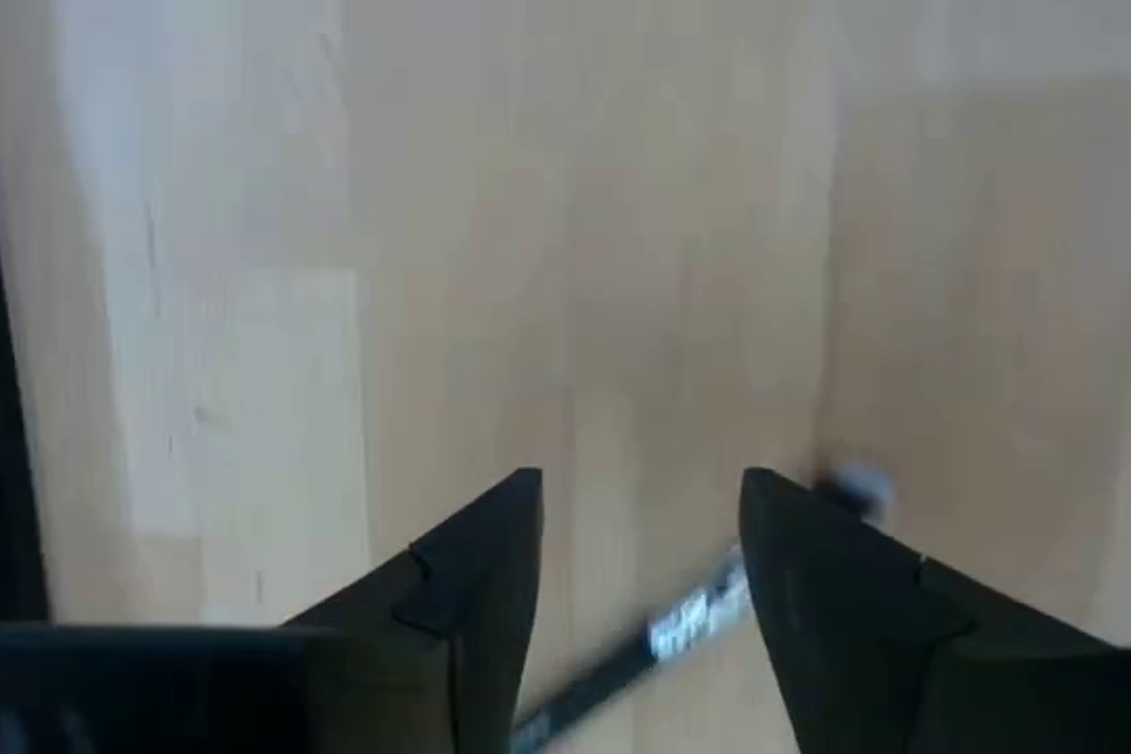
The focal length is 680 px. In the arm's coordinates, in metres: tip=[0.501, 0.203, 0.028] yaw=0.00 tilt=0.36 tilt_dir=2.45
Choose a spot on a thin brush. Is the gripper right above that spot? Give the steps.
Thin brush: pixel (692, 621)
Going straight down, the gripper lands at: (662, 478)
Offset right in the image ≈ 0.006 m
Offset up in the image ≈ -0.028 m
Image right, in the arm's axes = (cos(yaw), sin(yaw)) = (cos(0.00), sin(0.00)) = (1.000, 0.000)
Image up, in the arm's axes = (-sin(yaw), cos(yaw)) = (0.000, 1.000)
Move = offset right × image right + offset up × image up = 0.006 × (1.000, 0.000) + (-0.028) × (0.000, 1.000) = (0.006, -0.028) m
Goal = tip + move = (0.501, 0.203) + (0.006, -0.028) = (0.507, 0.175) m
Length of the move = √(0.006² + (-0.028)²) = 0.029 m
Lined up (within 0.02 m)? 0.029 ≥ 0.02, so no
